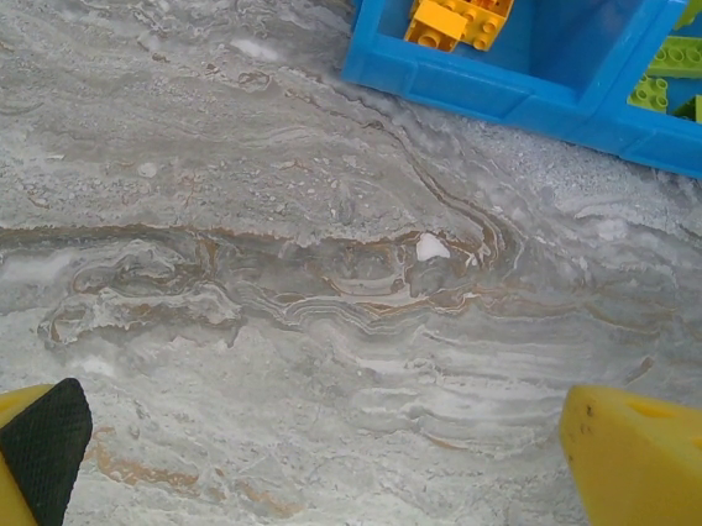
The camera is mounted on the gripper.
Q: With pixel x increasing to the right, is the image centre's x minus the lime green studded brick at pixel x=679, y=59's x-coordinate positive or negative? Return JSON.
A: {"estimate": "negative"}
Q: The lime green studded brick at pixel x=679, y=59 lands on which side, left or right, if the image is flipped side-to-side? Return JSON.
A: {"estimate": "left"}
